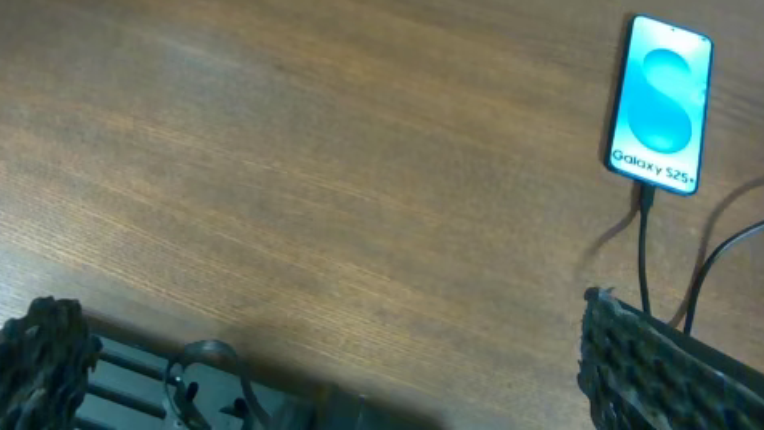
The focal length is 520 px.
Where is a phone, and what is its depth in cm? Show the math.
Position in the image: (657, 125)
Edge pixels: (617, 96), (707, 113)
Size in pixels = sqrt((707 - 617)^2 + (113 - 96)^2) = 92 px
Actual size: about 7.9 cm
Distance = focal length * actual size / size in pixels = 520 * 7.9 / 92 = 44.7 cm
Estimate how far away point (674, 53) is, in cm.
46.0
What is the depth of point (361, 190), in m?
0.401
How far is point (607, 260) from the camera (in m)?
0.401
